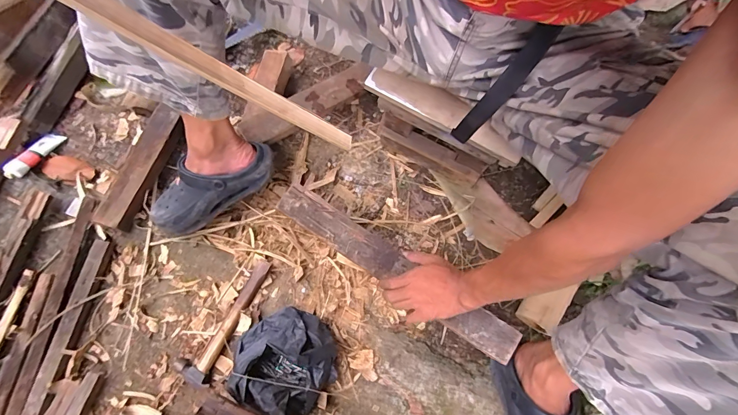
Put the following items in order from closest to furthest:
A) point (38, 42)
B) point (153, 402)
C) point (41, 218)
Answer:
point (153, 402), point (41, 218), point (38, 42)

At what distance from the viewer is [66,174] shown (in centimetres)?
80.2

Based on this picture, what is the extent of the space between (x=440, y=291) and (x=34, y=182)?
0.900 metres

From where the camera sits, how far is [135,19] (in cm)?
31.0

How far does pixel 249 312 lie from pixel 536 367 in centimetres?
51.0

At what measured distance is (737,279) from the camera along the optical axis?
25.3 cm

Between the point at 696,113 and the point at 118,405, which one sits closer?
the point at 696,113

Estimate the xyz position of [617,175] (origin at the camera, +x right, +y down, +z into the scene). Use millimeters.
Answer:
(189, -24, 269)

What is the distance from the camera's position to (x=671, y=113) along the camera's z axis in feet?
0.762

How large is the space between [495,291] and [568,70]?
27.0 cm

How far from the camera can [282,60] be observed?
0.823 metres

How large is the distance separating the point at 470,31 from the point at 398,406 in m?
0.608

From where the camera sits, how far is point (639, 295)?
0.358 metres

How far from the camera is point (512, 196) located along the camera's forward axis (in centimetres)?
79.0

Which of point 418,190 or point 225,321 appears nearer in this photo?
point 225,321

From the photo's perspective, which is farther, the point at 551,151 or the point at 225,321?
the point at 225,321

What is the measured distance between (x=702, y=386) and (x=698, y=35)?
35.75 inches

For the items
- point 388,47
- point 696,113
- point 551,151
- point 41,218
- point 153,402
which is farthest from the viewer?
point 41,218

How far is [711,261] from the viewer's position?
0.268m

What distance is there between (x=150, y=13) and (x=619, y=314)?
2.066 ft

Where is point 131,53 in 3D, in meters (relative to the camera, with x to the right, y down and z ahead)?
(-0.319, -0.207, 0.475)

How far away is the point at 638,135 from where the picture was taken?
255mm

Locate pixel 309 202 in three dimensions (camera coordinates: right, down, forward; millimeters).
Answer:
(-107, -10, 638)
